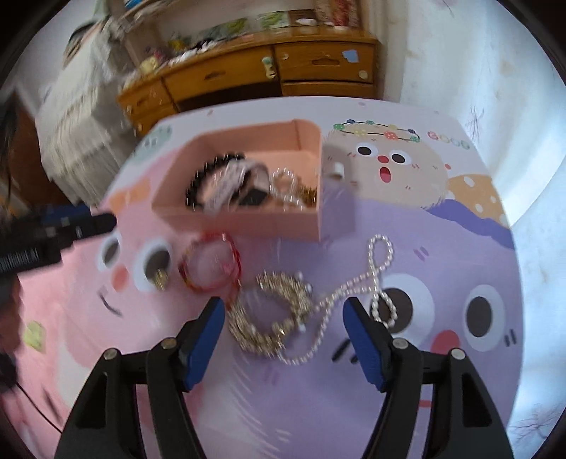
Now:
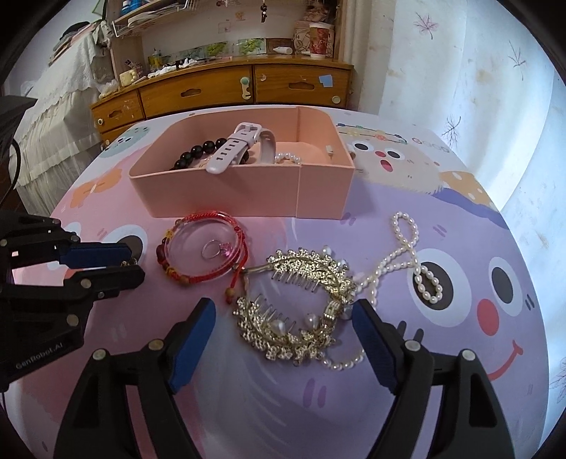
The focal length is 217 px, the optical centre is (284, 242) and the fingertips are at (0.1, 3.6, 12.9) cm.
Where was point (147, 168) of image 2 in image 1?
[166, 195]
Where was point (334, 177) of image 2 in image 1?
[303, 218]
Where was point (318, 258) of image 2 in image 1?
[289, 282]
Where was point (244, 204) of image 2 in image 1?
[241, 229]
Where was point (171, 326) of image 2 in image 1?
[183, 324]
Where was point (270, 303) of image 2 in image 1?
[252, 310]
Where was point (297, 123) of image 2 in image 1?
[296, 135]
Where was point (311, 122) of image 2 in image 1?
[307, 136]
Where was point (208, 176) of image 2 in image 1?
[208, 216]
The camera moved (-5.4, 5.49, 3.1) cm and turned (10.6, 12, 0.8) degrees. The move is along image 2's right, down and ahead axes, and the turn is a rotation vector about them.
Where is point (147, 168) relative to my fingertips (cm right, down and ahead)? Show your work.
Same point in image 1: (166, 195)
Lens distortion: too large to triangulate
Estimated depth ≈ 16.3 cm
Right of the camera ≈ -12.6 cm
Down from the camera ≈ -6.9 cm
From the fingertips = (right, down, depth) - fingertips = (-12.6, -6.9, 16.3) - (0.1, 3.6, 12.9) = (-12.7, -10.5, 3.4) cm
Is that point where the fingertips would close? no
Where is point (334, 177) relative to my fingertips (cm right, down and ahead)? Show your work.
Same point in image 1: (303, 218)
Lens distortion: small
Corrected for the turn = (303, 218) rotated by (-10.6, -12, -0.8) degrees = (257, 258)
Shift in y = 258 - 177 = 81 px
Pixels from centre = 258 - 242 = 16 px
Depth = (focal length × move down - pixels from centre × move ahead) / shift = (217 × 5.49 - 16 × 3.1) / 81 = (1191.33 - 49.6) / 81 = 1141.73 / 81 = 14.1 cm
Right of the camera ≈ 3.5 cm
Down from the camera ≈ -4.5 cm
From the fingertips = (right, down, depth) - fingertips = (3.5, -4.5, 14.1) - (0.1, 3.6, 12.9) = (3.4, -8.1, 1.2) cm
Is that point where the fingertips would close? no
